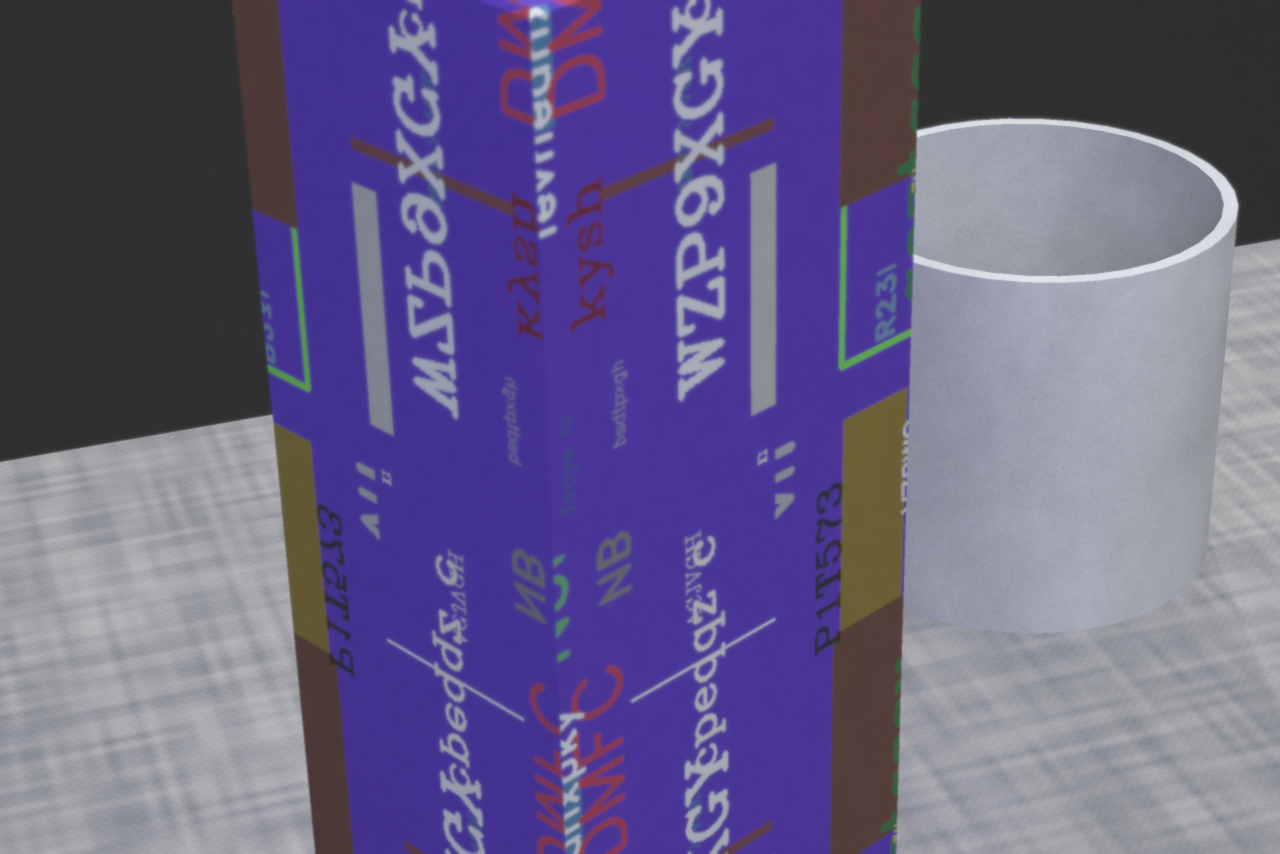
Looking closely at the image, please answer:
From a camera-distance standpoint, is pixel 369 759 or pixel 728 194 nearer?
pixel 728 194

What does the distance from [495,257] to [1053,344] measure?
21.8 centimetres

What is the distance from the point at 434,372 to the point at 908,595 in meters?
0.23

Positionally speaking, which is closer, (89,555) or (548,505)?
(548,505)

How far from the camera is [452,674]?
420 millimetres

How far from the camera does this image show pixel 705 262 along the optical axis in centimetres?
39.2

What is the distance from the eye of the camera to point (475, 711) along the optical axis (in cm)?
41.9

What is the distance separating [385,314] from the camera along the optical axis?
0.40m

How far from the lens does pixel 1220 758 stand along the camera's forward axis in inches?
21.96

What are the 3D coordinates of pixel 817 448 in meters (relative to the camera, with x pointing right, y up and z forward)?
(0.027, -0.003, 0.426)

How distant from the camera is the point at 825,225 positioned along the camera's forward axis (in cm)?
40.8

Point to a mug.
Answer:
(1062, 372)

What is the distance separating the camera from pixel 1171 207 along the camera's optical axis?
2.039ft

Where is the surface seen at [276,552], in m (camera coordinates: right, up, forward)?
(-0.084, -0.029, 0.636)

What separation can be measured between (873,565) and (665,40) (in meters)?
0.11

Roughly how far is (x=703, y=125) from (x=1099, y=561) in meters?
0.24

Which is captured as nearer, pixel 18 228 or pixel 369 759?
pixel 369 759

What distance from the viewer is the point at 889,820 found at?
18.77 inches
